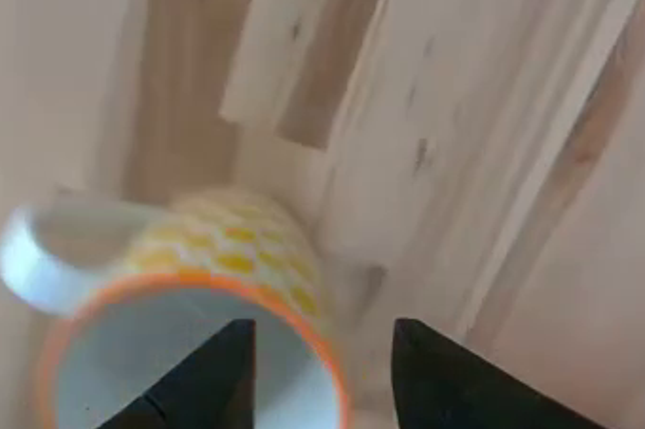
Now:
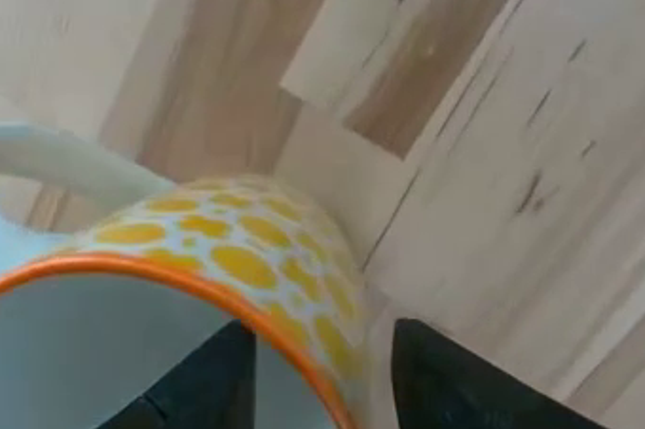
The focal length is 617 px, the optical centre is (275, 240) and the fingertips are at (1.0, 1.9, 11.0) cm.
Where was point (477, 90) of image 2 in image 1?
[364, 89]
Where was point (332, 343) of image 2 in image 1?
[303, 300]
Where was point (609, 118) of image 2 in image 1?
[464, 89]
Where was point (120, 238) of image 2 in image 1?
[152, 263]
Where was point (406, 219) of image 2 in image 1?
[336, 194]
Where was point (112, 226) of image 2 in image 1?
[141, 255]
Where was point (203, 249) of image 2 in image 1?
[206, 257]
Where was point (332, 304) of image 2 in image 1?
[297, 274]
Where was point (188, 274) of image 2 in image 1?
[204, 276]
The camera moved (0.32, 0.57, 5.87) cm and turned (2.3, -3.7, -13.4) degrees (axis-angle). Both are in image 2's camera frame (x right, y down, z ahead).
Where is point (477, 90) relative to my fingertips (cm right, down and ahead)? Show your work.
Same point in image 1: (364, 89)
Lens distortion: small
Without the rotation = (364, 89) rotated by (-2.3, 3.7, 13.4) degrees = (434, 142)
Disparity in y = 142 - 90 = 52 px
Pixels from centre = 142 - 240 = -98 px
Depth = (focal length × move down - pixels from centre × move ahead) / disparity = (617 × 0.57 - (-98) × 5.87) / 52 = (351.69 - (-575.26)) / 52 = 926.95 / 52 = 17.8 cm
Right of the camera = (x - centre x) × depth / focal length = (477 - 275) × 17.8 / 617 = 5.8 cm
Down from the camera = (y - centre y) × depth / focal length = (90 - 240) × 17.8 / 617 = -4.3 cm
Offset = (right, down, depth) - fingertips = (5.8, -4.3, 17.8) - (1.0, 1.9, 11.0) = (4.8, -6.2, 6.8) cm
Would closing now pinch that exact spot? no
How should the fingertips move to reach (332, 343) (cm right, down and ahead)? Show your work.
Same point in image 1: (303, 300)
Lens distortion: small
Without the rotation = (303, 300) rotated by (-2.3, 3.7, 13.4) degrees = (325, 335)
Disparity in y = 335 - 343 = -8 px, too small to triangulate
Depth ≈ 10.5 cm
Right of the camera = (x - centre x) × depth / focal length = (332 - 275) × 10.5 / 617 = 1.0 cm
Down from the camera = (y - centre y) × depth / focal length = (343 - 240) × 10.5 / 617 = 1.8 cm
Offset = (right, down, depth) - fingertips = (1.0, 1.8, 10.5) - (1.0, 1.9, 11.0) = (0.0, -0.1, -0.5) cm
Would closing now pinch that exact spot? yes
